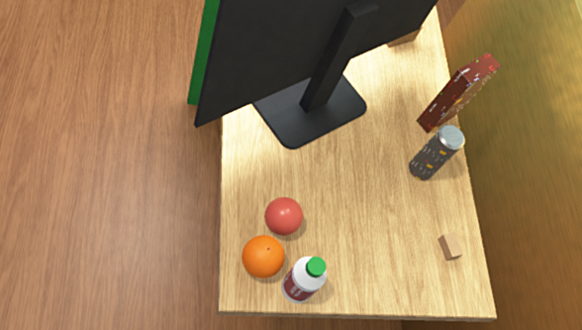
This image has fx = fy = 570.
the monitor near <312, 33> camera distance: 917 mm
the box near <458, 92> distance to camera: 1081 mm
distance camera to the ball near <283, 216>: 944 mm
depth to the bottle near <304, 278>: 870 mm
